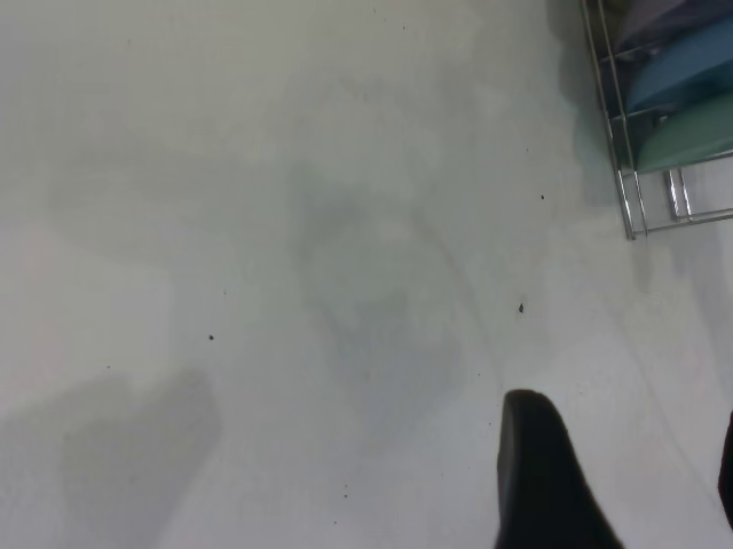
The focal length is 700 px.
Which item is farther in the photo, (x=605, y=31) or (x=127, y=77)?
(x=605, y=31)

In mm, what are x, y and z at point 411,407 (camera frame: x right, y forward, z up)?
(14, 269, -48)

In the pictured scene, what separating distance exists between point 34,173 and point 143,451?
0.076 m

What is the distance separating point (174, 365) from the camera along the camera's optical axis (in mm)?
196

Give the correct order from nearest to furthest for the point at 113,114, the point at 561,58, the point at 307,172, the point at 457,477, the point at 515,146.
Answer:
the point at 113,114, the point at 307,172, the point at 457,477, the point at 515,146, the point at 561,58

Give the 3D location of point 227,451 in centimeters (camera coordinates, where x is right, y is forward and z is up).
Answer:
(-4.3, 20.6, -4.9)

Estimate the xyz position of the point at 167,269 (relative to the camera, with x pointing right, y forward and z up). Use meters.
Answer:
(-0.058, 0.197, 0.004)

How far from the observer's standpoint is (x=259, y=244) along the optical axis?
0.727 ft

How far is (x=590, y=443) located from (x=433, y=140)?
0.621ft

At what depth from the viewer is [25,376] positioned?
167 mm

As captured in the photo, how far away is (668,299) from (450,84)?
258 millimetres

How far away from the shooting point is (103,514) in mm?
178

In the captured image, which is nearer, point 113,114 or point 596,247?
point 113,114

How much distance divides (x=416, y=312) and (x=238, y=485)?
101mm

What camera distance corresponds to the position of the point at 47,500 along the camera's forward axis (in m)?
0.168

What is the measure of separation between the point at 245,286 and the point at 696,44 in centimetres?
28.8

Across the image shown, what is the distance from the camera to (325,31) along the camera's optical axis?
254 millimetres

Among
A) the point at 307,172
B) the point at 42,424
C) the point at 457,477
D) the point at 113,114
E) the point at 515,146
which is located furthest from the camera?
the point at 515,146

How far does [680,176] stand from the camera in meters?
0.516

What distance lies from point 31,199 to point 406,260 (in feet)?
0.461

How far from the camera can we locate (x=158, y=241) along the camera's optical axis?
0.196 metres

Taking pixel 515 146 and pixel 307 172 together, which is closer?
pixel 307 172

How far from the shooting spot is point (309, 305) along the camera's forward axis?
235 millimetres
